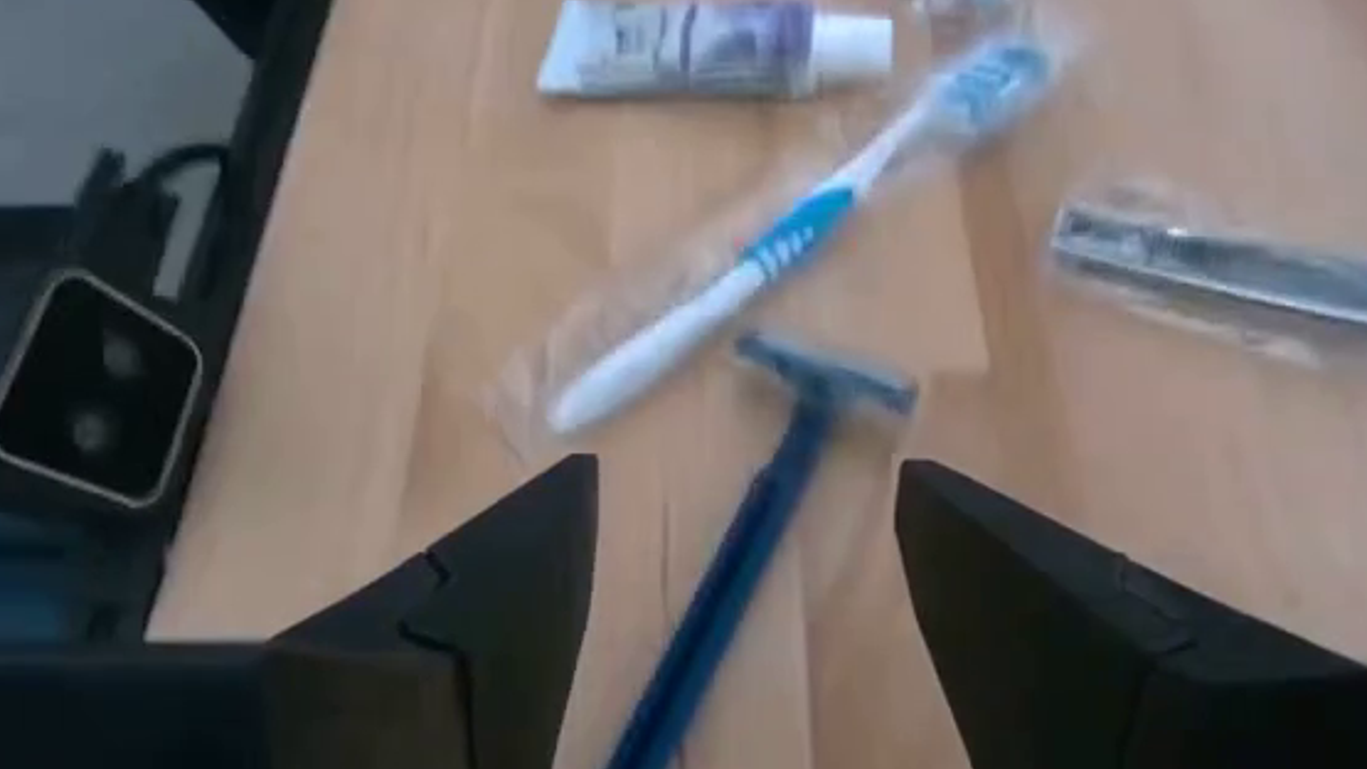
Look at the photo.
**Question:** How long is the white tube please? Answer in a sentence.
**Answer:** At its longest, the white tube measures roughly 10.1 centimetres.

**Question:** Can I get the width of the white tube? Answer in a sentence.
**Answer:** The real-world width of the white tube is close to 2.6 centimetres.

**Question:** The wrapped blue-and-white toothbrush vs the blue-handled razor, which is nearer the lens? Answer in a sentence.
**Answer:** Comparing the wrapped blue-and-white toothbrush and the blue-handled razor, the smaller distance from the camera belongs to the blue-handled razor.

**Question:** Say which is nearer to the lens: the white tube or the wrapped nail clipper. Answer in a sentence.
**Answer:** For the white tube versus the wrapped nail clipper, closer to the camera is the wrapped nail clipper.

